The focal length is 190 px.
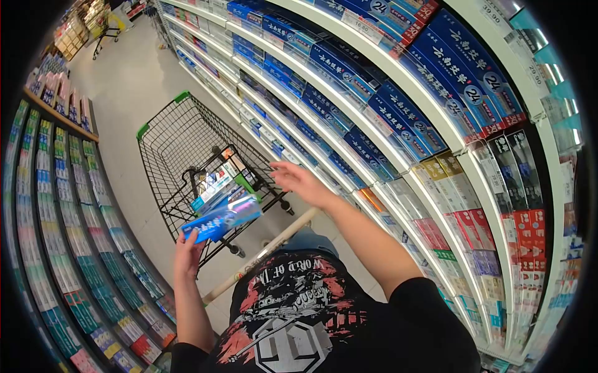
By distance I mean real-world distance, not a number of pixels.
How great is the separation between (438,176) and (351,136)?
1.098 ft

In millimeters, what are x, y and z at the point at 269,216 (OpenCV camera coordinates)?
(-198, 159, 1303)

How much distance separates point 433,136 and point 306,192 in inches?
13.47

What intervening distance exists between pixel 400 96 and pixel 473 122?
0.185 metres

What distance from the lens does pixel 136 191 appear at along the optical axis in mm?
1210

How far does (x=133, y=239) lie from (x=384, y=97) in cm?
183.4

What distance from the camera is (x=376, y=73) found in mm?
423

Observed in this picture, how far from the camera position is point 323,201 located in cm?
39.6

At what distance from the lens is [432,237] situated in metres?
0.630

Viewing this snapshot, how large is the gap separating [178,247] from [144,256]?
1.257 m

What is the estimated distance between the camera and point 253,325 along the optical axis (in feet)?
0.793

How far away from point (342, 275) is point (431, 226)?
481 mm

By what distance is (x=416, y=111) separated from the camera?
0.351 metres

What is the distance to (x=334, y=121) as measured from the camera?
649 millimetres

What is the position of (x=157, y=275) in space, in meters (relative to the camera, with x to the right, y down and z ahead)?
(-1.132, 0.661, 1.138)

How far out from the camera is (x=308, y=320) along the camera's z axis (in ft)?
0.824

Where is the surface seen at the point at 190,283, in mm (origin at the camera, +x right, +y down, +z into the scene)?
(-276, 231, 397)

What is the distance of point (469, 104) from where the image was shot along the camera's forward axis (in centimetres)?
22.4
